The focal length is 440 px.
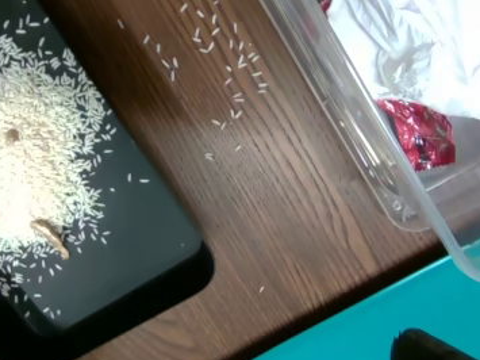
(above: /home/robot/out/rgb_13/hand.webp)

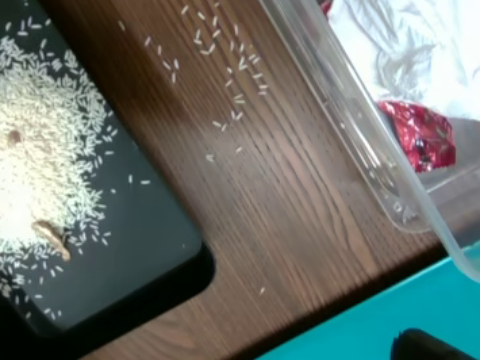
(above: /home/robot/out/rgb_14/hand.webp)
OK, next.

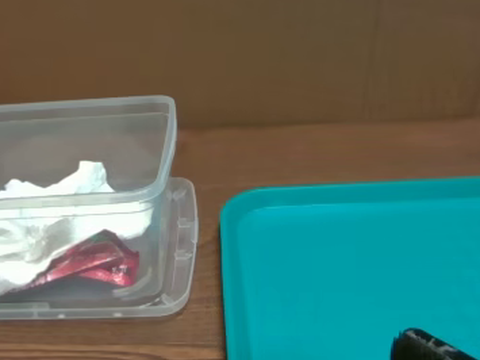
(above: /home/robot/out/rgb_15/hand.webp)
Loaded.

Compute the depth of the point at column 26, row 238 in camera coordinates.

Roughly 0.316 metres from the viewpoint.

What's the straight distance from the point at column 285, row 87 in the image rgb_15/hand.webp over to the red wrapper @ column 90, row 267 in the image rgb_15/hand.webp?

Close to 0.369 metres.

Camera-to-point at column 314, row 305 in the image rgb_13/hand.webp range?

Somewhere near 0.358 metres.

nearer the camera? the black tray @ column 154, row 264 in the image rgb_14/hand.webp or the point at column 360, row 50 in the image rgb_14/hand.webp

It looks like the point at column 360, row 50 in the image rgb_14/hand.webp is nearer.

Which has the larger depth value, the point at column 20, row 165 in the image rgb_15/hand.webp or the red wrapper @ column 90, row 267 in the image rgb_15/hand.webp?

The farther one is the point at column 20, row 165 in the image rgb_15/hand.webp.

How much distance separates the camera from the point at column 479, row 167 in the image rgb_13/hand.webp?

About 0.327 metres.

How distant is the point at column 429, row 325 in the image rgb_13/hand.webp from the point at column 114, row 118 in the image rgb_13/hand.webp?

Somewhere around 0.295 metres.

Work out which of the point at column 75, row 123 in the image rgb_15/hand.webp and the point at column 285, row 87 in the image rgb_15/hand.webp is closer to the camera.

That's the point at column 75, row 123 in the image rgb_15/hand.webp.

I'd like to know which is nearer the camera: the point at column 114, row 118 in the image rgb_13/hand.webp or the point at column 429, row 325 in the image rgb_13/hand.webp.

The point at column 114, row 118 in the image rgb_13/hand.webp, it seems.

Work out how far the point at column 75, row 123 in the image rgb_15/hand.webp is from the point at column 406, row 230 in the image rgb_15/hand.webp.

roughly 0.317 metres

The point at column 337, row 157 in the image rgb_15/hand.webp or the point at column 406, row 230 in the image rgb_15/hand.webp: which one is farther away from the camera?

Looks like the point at column 337, row 157 in the image rgb_15/hand.webp.

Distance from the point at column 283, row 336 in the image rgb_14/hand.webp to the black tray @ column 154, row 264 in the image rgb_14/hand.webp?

0.122 metres

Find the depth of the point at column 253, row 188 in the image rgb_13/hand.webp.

It's roughly 0.327 metres from the lens.

